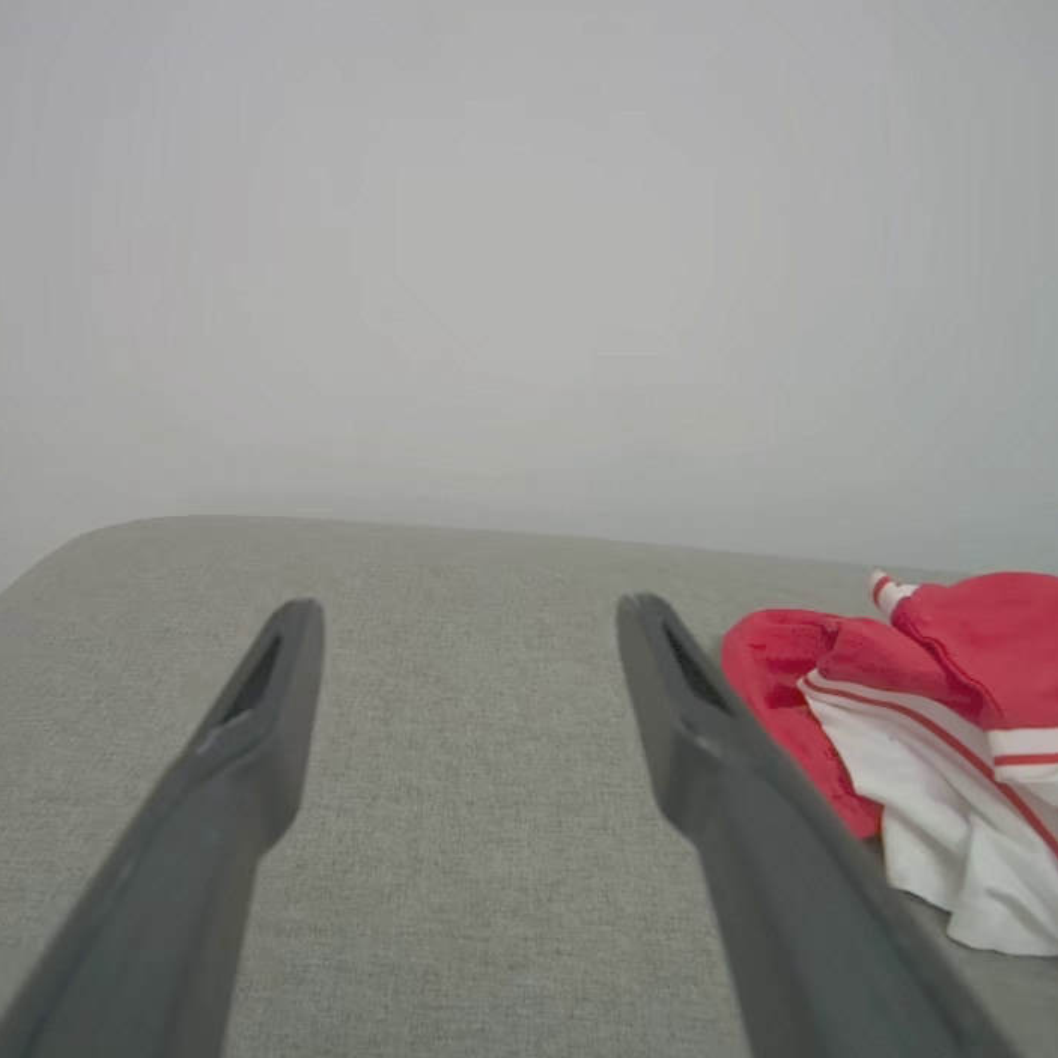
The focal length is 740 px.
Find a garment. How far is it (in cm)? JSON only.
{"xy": [1049, 756], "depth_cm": 25.2}
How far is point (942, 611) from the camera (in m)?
0.294
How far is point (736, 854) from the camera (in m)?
0.066
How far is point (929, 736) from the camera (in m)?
0.287
